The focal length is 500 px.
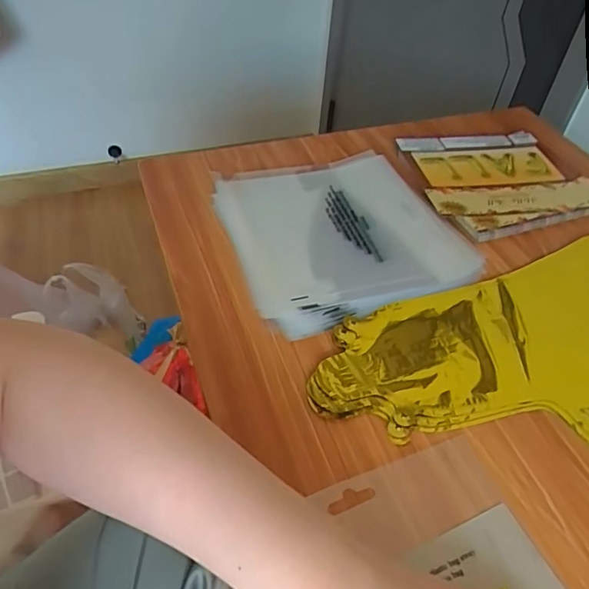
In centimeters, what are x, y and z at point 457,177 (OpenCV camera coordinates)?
(18.4, -13.2, 57.0)

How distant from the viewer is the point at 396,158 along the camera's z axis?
591 mm

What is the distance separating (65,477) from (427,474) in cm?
22.9

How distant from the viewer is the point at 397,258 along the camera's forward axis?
478mm

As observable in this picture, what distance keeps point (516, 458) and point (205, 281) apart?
0.941 ft

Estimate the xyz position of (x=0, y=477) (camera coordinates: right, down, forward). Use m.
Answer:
(-0.373, 0.231, 0.639)

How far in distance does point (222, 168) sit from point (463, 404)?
0.349 metres

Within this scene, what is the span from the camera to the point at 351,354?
0.402m

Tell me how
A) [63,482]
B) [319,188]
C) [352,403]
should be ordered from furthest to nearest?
[319,188] > [352,403] > [63,482]

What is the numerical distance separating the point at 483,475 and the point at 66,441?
0.879 feet

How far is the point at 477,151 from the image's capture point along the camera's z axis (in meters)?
0.612

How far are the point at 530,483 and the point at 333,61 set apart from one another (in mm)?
1472

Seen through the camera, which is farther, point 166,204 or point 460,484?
point 166,204

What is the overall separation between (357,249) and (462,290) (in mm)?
104

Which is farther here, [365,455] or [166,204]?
[166,204]

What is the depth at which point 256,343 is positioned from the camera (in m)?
0.408

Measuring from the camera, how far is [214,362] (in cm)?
41.2

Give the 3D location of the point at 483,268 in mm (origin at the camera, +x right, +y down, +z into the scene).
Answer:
(177, -24, 474)

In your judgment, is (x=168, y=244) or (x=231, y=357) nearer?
(x=231, y=357)

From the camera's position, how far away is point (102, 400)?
0.993 ft

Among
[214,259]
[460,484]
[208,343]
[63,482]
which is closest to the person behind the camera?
[63,482]

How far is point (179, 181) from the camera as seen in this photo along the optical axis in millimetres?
535

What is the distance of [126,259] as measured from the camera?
1755 mm
